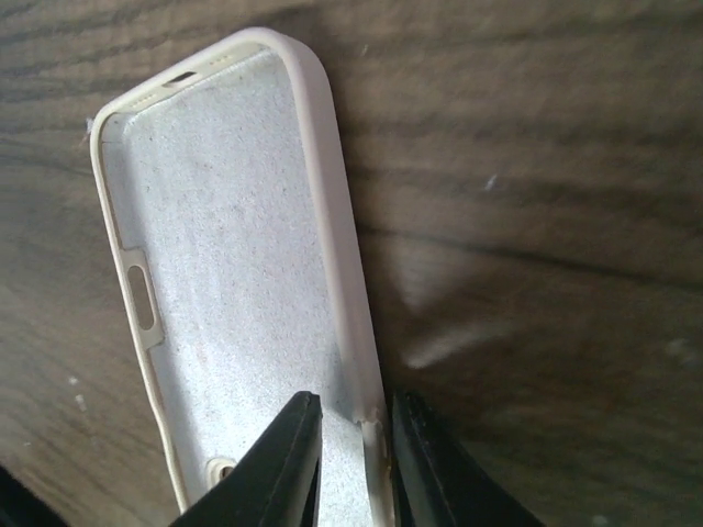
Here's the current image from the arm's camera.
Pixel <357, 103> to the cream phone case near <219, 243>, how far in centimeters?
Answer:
~5.3 centimetres.
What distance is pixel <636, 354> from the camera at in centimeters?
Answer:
~7.1 centimetres.
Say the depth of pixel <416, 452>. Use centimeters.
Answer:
~7.0 centimetres.
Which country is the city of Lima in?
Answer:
Lima is in Peru.
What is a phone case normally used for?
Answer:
It is used to protect a phone from scratches and drops.
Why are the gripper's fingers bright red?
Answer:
The gripper's fingers are not red; they are black.
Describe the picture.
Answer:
A black gripper is at the edge of an empty, pale phone case lying on a dark brown wood-grain surface.
